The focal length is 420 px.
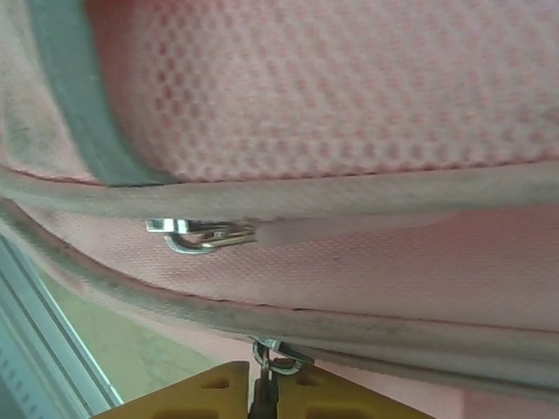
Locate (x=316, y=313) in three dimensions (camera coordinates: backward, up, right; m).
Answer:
(-0.076, -0.019, 0.007)

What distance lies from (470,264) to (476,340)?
0.01 m

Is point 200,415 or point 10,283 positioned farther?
point 10,283

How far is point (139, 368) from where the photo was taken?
249 millimetres

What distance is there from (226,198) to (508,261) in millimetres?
44

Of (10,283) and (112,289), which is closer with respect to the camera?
(112,289)

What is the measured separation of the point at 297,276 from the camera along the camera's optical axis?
0.07m

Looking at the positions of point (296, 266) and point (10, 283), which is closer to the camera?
point (296, 266)

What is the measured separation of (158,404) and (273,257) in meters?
0.03

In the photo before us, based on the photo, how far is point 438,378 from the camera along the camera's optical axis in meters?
0.08

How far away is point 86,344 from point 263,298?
0.806 ft

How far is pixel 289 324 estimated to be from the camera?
0.250 feet

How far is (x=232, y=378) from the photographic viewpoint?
7.9 cm

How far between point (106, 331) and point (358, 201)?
0.25 m

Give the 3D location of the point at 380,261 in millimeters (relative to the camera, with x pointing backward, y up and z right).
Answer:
(-71, -9, 17)

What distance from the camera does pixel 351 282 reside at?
73 millimetres

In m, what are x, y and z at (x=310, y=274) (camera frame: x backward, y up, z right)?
(-0.075, -0.012, 0.005)

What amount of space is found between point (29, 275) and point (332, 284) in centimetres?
29.4

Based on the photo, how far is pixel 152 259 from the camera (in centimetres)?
8.1

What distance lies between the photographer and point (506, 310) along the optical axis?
0.07 metres

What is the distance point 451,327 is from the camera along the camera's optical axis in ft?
0.23
